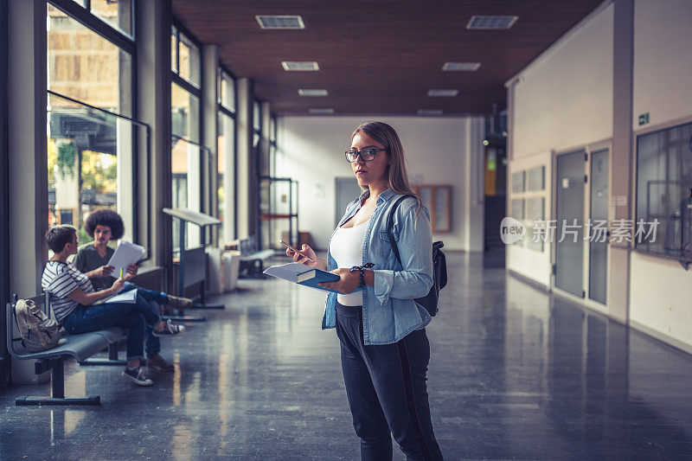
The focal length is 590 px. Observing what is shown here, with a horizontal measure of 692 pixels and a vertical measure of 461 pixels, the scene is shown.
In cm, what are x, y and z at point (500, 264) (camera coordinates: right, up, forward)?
(342, -75, 1302)

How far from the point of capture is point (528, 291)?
8.80 m

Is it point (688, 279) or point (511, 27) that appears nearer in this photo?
point (688, 279)

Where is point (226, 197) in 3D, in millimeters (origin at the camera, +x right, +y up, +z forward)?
(-2158, 592, 10578)

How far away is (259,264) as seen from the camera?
11.1 meters

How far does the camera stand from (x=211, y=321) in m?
6.38

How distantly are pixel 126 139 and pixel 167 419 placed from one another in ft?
11.7

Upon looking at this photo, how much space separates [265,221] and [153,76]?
8378mm

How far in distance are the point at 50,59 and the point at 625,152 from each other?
18.1 feet

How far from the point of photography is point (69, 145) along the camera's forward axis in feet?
15.8

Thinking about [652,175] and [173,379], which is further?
[652,175]

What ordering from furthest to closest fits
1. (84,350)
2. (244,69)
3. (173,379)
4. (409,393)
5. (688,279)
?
(244,69), (688,279), (173,379), (84,350), (409,393)

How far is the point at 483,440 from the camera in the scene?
3064mm

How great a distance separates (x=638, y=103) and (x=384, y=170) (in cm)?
509

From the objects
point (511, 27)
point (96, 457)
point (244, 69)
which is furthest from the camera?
point (244, 69)

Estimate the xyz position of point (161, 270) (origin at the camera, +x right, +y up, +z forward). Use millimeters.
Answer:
(-2011, -433, 6395)

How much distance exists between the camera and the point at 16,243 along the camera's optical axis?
3.92m

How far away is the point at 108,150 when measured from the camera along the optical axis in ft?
18.6

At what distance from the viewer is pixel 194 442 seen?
3037mm

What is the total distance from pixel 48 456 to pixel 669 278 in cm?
515

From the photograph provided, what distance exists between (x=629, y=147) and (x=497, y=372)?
320 centimetres

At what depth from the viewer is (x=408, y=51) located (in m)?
9.27

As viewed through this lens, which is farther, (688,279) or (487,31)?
(487,31)
